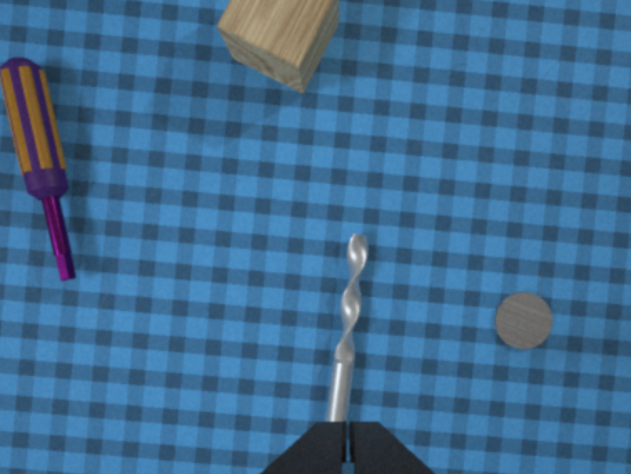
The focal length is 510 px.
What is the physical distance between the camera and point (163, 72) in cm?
21.1

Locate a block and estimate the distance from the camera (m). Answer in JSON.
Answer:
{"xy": [280, 18], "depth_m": 0.178}

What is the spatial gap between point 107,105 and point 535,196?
0.582 feet

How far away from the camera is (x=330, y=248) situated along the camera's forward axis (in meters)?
0.21

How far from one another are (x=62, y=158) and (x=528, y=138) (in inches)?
7.28

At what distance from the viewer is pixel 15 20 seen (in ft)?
0.70

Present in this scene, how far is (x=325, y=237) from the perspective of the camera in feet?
0.68

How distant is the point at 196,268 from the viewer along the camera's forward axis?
0.21 meters

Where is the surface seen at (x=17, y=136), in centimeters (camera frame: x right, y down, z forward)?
(-11.0, -3.7, 19.7)

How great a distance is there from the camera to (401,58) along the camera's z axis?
208 millimetres

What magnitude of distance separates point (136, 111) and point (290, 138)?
2.48 inches

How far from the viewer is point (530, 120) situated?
8.10 inches

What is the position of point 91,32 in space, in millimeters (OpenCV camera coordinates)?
(-89, -82, 212)

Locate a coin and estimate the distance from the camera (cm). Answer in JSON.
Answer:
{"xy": [523, 319], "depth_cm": 20.2}

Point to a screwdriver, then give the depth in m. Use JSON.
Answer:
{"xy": [39, 149], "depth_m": 0.197}

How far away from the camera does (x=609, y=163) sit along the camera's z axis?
20.4 cm
